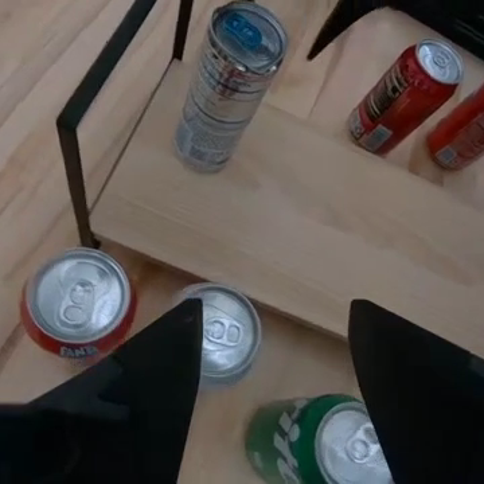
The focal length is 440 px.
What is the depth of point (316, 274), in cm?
38.3
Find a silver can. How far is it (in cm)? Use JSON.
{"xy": [244, 49], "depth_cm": 27.3}
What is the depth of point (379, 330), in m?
0.088
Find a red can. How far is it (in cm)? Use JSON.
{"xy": [480, 125], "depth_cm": 47.5}
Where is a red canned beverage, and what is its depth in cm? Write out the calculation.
Pixel: (417, 85)
Endpoints: (384, 74), (427, 117)
Size in pixels = sqrt((427 - 384)**2 + (117 - 74)**2) = 61 px
Physical size ~ 6.2 cm
Depth = focal length * physical size / size in pixels = 440 * 6.2 / 61 = 44.7 cm
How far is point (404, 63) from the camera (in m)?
0.419
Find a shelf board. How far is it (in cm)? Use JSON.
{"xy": [315, 227], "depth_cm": 39.9}
